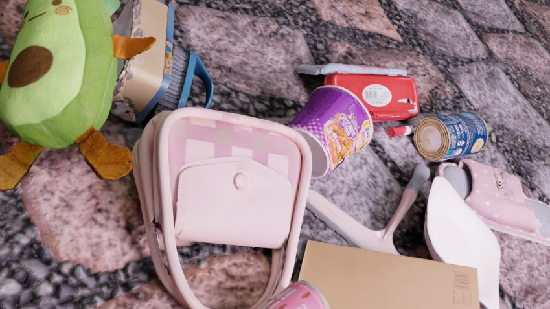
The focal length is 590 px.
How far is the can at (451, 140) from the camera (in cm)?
100.1
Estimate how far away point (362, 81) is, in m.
0.95
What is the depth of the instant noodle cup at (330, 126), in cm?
81.7
